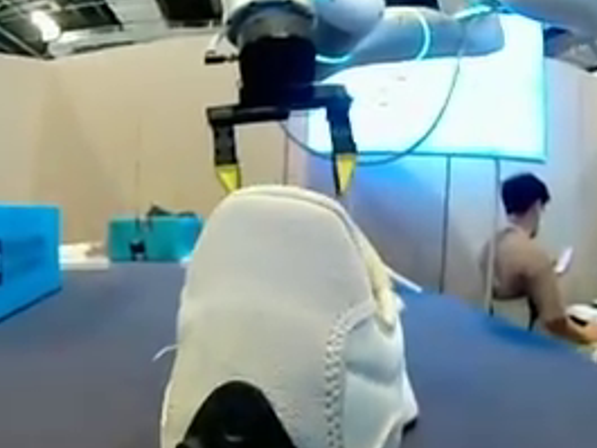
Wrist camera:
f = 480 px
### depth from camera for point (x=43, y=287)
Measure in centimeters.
64.7 cm

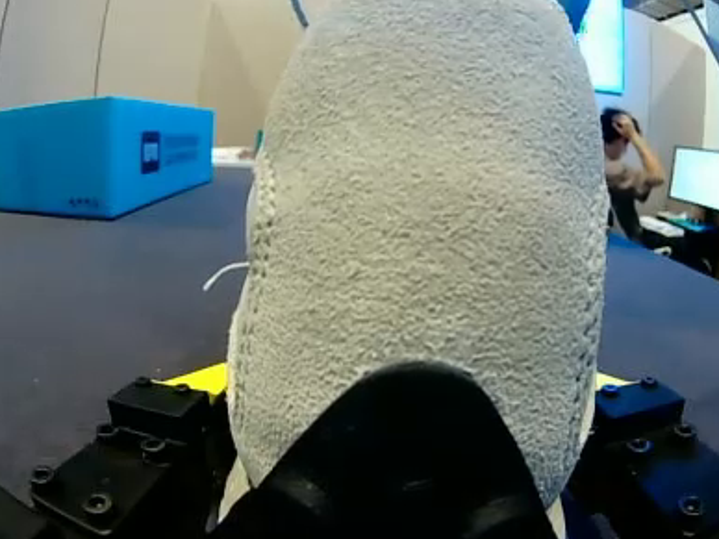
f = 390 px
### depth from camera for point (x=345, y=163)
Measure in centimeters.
6.1 cm

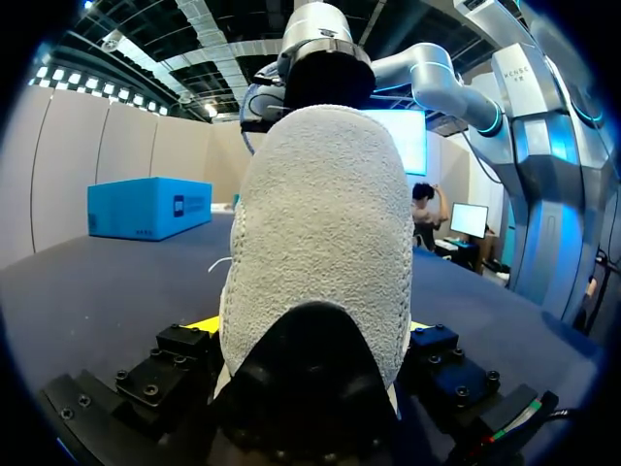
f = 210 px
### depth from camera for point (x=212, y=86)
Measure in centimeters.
381.0 cm

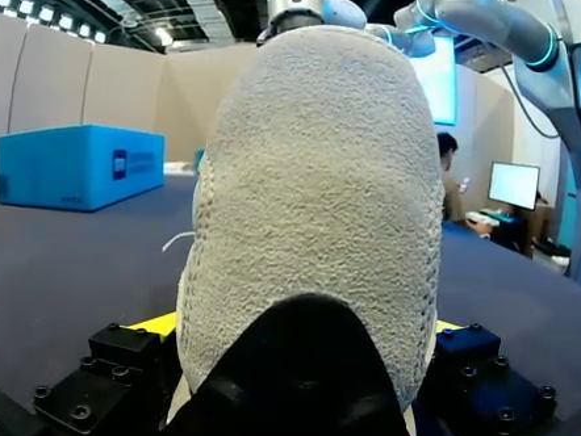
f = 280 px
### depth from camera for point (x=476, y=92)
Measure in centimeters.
201.7 cm

